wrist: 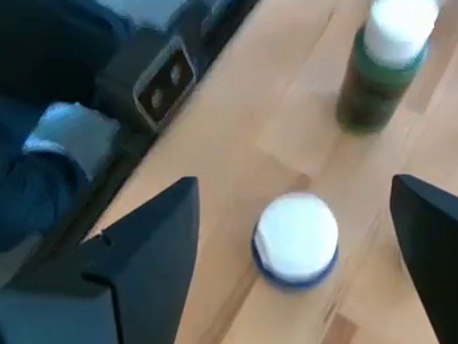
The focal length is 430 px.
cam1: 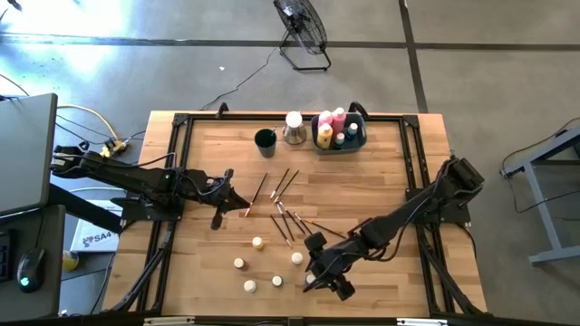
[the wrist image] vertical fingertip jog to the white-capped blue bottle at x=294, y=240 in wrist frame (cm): 3 down
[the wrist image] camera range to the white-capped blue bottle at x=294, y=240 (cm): 14
